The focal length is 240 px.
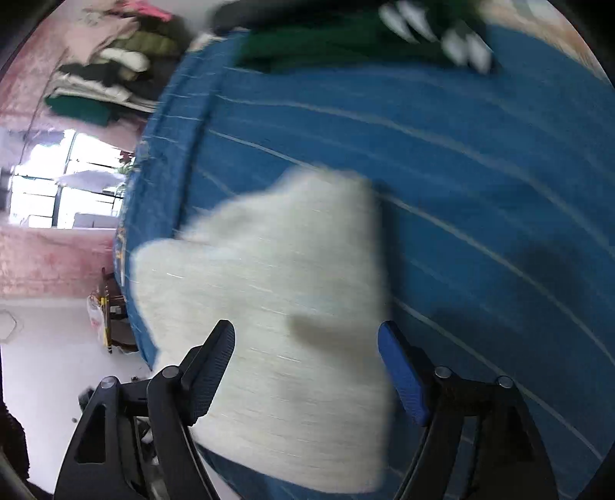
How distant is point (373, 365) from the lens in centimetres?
14.5

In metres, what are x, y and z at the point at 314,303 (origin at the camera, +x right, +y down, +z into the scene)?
(0.002, 0.029, 0.159)

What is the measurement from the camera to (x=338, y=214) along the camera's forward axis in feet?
0.517

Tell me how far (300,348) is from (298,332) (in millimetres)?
12

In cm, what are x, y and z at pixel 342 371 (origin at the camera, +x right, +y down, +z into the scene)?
(2.1, 7.7, 15.1)

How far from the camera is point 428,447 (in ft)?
0.144

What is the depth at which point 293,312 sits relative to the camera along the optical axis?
165mm

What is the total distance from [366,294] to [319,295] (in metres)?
0.031

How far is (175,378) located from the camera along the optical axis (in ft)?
0.227

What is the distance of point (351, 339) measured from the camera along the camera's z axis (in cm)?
15.0

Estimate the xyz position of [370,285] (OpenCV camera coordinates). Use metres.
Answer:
(0.038, 0.016, 0.149)

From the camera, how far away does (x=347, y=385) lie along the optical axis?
149 millimetres

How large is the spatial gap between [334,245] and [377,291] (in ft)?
0.138

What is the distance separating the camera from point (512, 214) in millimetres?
102

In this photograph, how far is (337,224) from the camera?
0.158 meters
